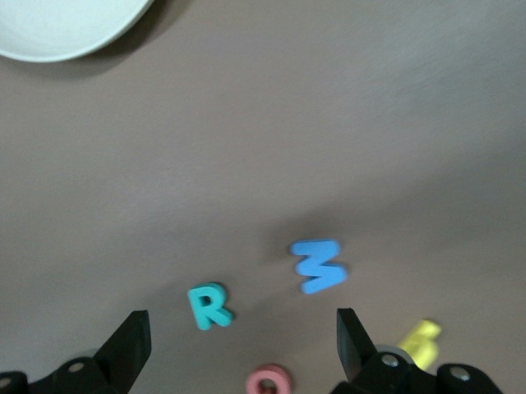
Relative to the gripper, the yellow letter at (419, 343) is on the right.
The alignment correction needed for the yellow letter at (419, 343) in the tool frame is 5 in right and 2 in down.
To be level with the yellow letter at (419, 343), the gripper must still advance 2 in.
